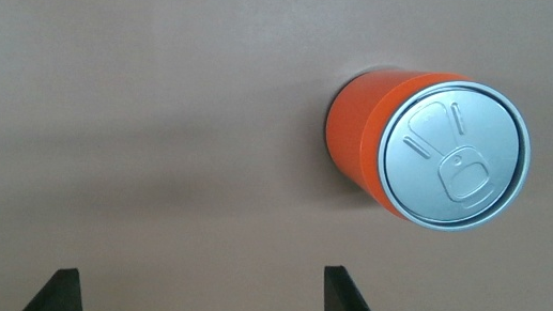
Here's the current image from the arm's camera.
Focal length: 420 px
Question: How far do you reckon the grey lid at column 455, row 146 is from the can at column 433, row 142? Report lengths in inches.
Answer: Around 0.9 inches.

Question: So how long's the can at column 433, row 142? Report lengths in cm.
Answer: Around 25.3 centimetres, longest side.

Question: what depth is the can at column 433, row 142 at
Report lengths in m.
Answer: The depth is 0.440 metres.

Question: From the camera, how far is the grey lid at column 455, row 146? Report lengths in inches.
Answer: That's 17.3 inches.

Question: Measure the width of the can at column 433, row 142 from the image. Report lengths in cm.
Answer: Something like 16.6 centimetres.

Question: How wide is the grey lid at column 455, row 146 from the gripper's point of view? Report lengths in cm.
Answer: Best guess: 16.3 centimetres.

